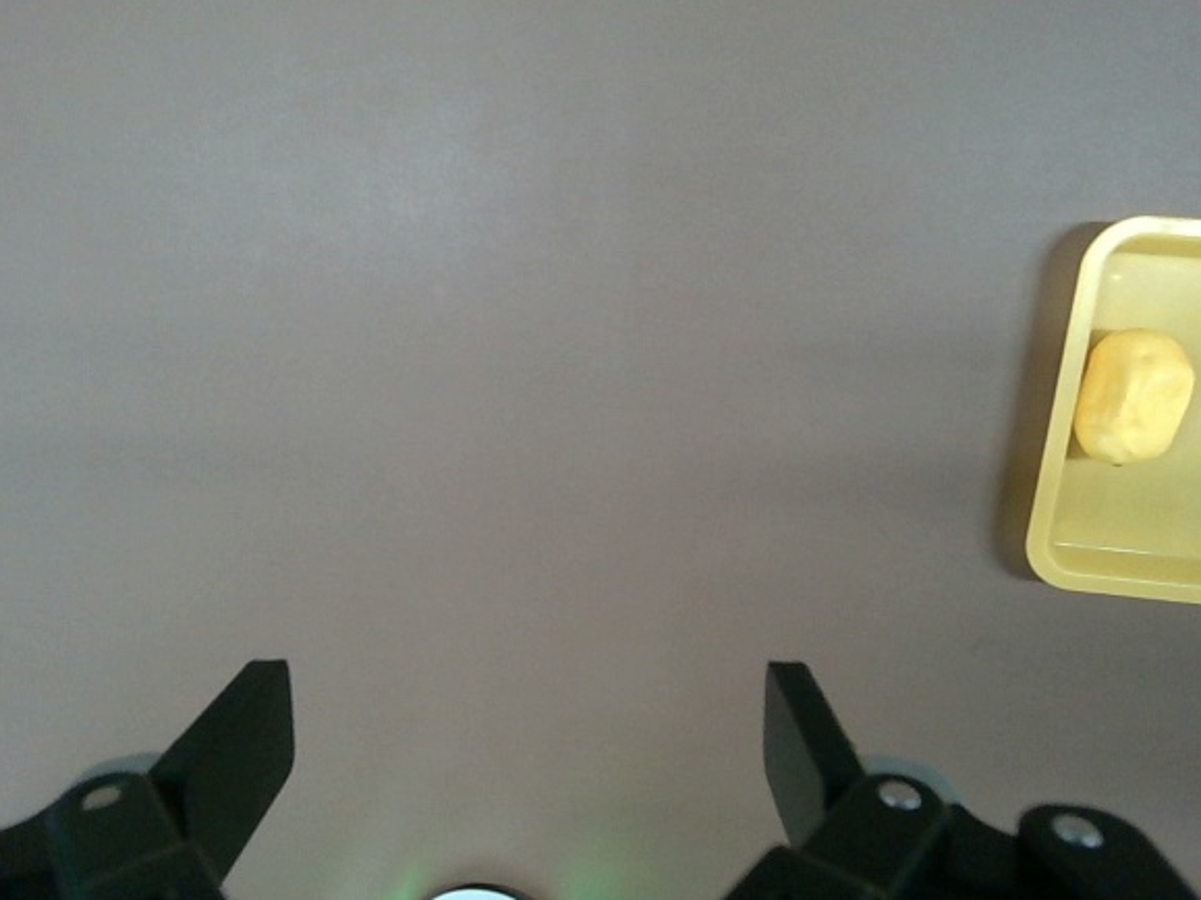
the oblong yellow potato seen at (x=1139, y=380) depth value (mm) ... 518
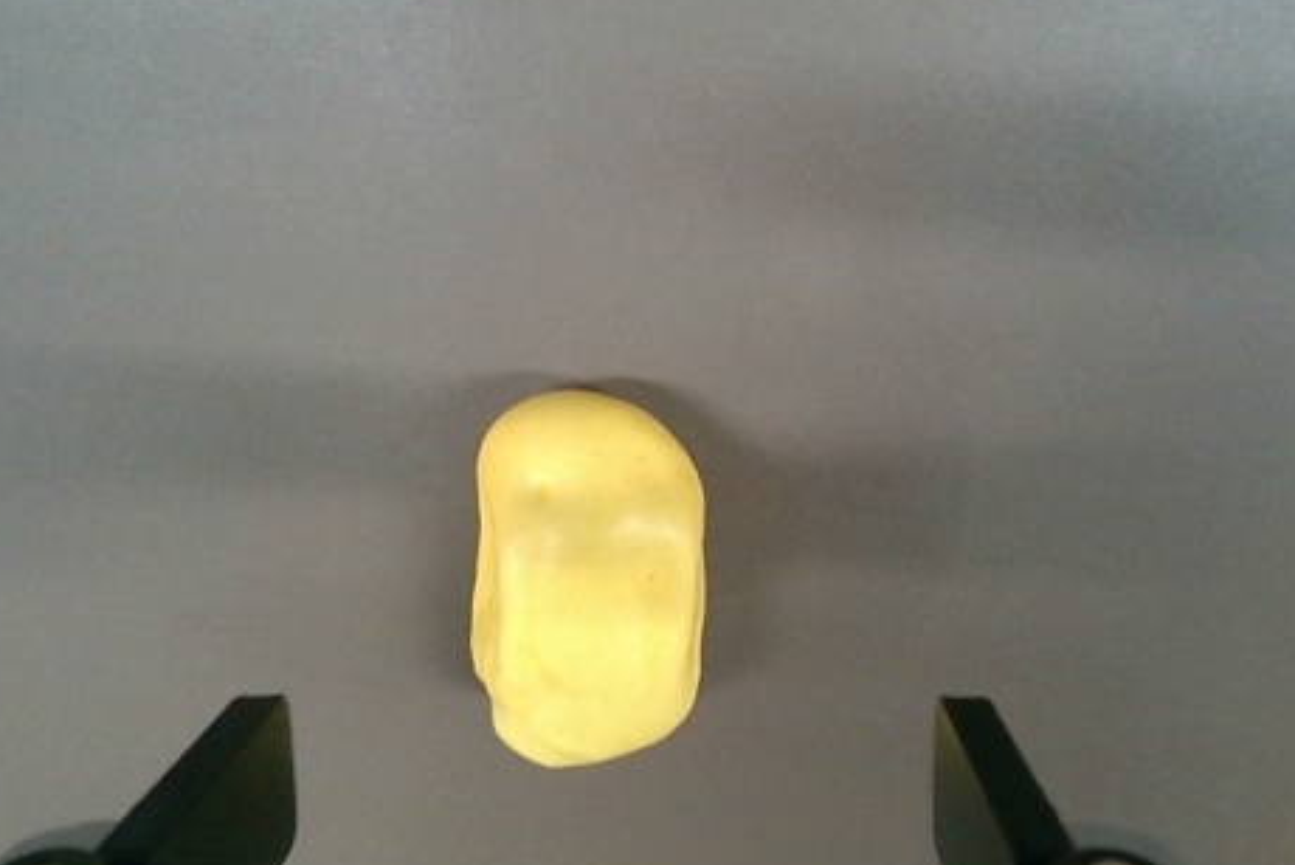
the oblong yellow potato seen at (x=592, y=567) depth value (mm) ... 242
